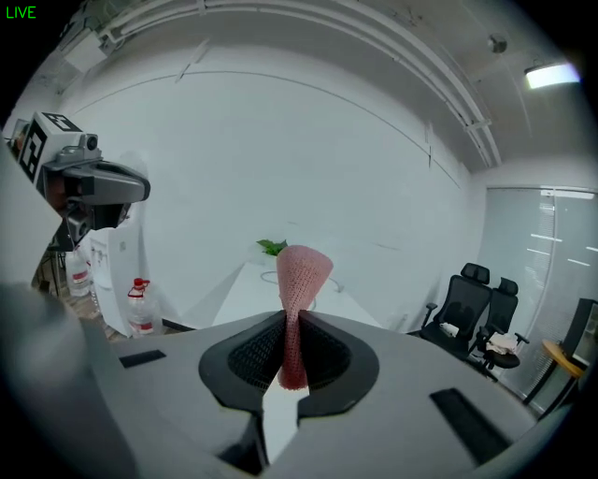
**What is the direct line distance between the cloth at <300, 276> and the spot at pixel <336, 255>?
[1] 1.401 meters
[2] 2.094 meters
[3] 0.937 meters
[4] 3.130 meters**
3

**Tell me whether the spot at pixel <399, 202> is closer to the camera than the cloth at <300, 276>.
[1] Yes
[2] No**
2

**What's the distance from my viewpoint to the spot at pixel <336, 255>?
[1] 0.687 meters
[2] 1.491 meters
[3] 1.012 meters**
3

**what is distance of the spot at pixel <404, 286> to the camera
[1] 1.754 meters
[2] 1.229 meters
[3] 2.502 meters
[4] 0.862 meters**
2

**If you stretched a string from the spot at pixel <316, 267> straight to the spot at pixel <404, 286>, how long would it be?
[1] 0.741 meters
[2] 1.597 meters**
2

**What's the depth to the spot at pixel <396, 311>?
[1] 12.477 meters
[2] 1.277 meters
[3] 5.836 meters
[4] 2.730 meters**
2

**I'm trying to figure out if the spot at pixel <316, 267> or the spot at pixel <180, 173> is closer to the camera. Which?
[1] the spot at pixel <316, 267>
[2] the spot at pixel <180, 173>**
1

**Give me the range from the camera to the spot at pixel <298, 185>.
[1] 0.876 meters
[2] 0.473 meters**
1

